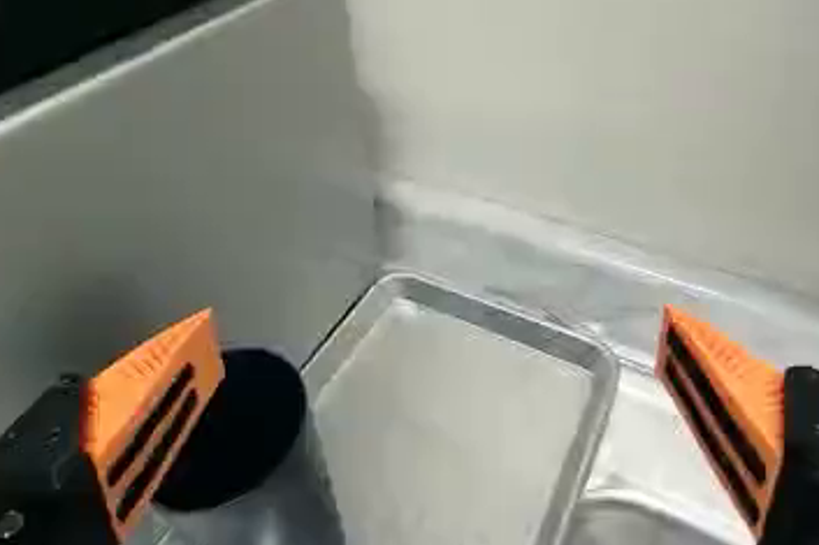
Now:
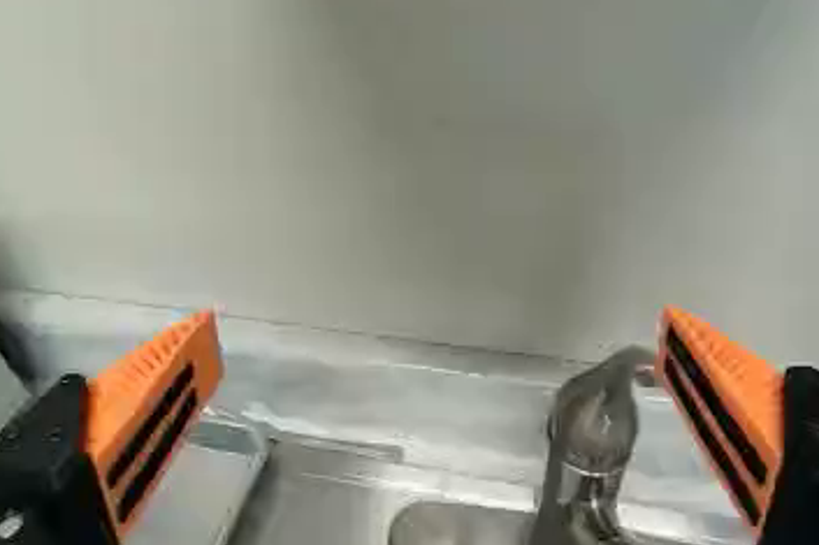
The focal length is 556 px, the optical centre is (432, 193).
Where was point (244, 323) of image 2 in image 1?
[609, 241]
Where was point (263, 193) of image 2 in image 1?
[713, 106]
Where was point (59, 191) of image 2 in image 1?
[474, 78]
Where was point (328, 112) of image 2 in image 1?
out of view
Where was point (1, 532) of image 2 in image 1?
on the gripper
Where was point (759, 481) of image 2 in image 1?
on the gripper
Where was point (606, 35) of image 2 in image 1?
out of view
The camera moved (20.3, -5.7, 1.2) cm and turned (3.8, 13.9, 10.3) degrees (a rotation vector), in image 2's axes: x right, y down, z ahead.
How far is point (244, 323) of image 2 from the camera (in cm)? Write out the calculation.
Match in image 1: (609, 241)
Lens distortion: small
With the camera's turn undone = (609, 241) rotated by (-3.8, -13.9, -10.3) degrees = (478, 256)
Shift in x = 478 - 244 = 234 px
Pixels from centre = 478 - 432 = 46 px
Depth = (focal length × move right - pixels from centre × move ahead) / shift = (556 × 20.3 - 46 × 1.2) / 234 = (11286.8 - 55.2) / 234 = 11231.6 / 234 = 48.0 cm
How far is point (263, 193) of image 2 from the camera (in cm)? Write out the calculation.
Match in image 1: (713, 106)
Lens distortion: small
With the camera's turn undone = (713, 106) rotated by (-3.8, -13.9, -10.3) degrees = (544, 116)
Shift in x = 544 - 263 = 281 px
Pixels from centre = 544 - 432 = 112 px
Depth = (focal length × move right - pixels from centre × move ahead) / shift = (556 × 20.3 - 112 × 1.2) / 281 = (11286.8 - 134.4) / 281 = 11152.4 / 281 = 39.7 cm
